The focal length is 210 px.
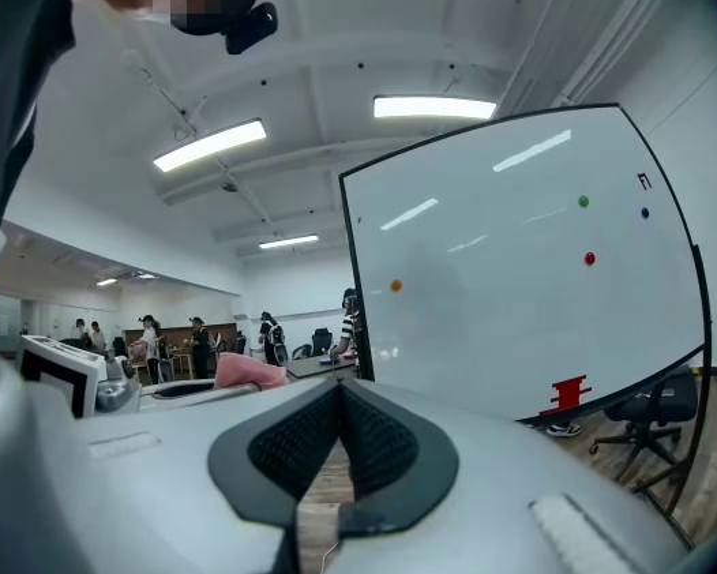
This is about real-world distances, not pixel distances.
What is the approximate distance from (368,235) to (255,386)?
57.8 centimetres

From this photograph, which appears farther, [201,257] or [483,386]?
[201,257]

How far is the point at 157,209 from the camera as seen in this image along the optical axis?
96.23 inches

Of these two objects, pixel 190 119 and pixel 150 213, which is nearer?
pixel 190 119

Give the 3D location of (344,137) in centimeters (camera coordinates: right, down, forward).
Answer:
(-16.1, -206.0, 243.6)

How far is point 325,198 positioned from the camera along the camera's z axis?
3653 millimetres

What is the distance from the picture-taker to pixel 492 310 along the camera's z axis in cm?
50.4

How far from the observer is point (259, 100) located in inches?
65.91

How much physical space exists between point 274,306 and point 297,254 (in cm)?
138.5

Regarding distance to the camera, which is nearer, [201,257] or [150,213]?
[150,213]

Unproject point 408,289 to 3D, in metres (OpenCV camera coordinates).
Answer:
(0.146, 0.008, 0.601)

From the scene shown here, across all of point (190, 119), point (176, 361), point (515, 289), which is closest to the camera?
point (515, 289)

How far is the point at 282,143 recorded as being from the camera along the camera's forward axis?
2.359m

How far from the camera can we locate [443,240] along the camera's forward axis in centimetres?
56.9

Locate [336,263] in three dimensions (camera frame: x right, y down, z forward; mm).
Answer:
(-520, -539, 4736)

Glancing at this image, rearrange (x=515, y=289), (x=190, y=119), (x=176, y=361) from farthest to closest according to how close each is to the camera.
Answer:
(x=176, y=361)
(x=190, y=119)
(x=515, y=289)

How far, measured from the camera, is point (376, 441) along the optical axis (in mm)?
77

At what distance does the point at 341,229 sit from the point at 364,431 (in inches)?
188.29

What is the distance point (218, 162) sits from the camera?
191.4 cm

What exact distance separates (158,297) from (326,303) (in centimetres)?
371.8

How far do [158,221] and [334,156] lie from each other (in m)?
3.200

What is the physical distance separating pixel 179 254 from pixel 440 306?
4.426m

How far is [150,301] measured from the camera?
3.005 m
